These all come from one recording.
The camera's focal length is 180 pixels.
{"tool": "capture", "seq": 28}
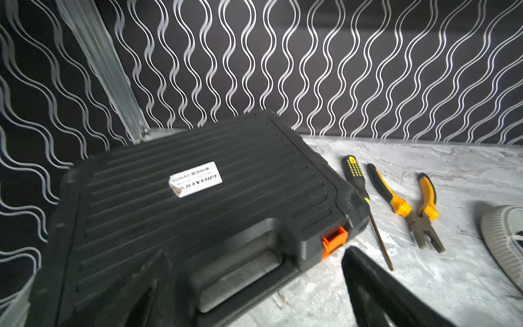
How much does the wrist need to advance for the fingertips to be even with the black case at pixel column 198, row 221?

Approximately 9.3 centimetres

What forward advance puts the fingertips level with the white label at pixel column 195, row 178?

Approximately 14.8 centimetres

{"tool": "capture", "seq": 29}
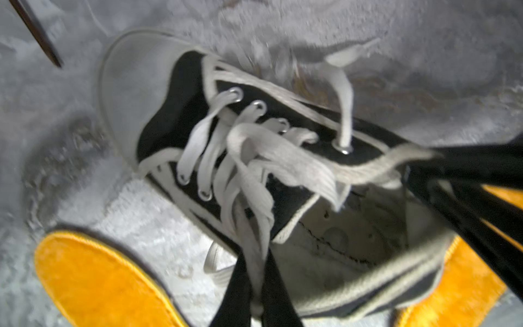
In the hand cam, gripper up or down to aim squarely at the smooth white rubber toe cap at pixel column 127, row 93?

Up

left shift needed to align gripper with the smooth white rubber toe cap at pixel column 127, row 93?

Yep

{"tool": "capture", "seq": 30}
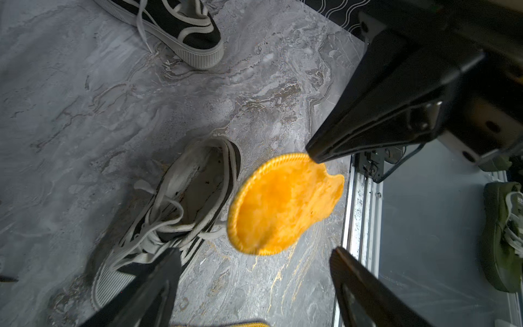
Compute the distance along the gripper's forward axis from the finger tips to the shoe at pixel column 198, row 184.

Approximately 16.0 centimetres

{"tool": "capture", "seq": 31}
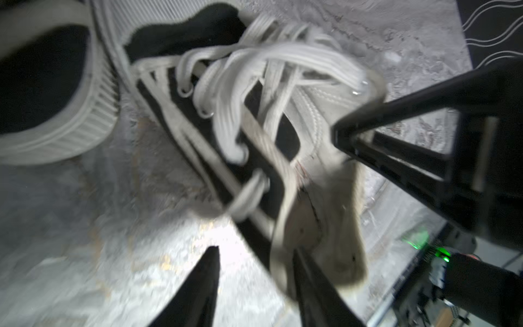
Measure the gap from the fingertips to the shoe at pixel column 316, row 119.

Approximately 8.7 centimetres

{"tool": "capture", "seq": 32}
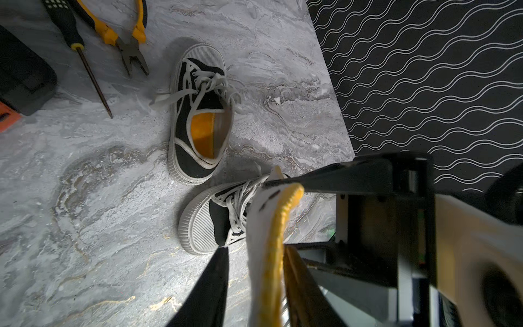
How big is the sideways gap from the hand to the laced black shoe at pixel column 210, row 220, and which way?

Left by 7.7 centimetres

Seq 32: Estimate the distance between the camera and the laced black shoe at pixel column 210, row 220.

Approximately 29.6 centimetres

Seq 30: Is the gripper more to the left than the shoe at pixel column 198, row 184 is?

Nope

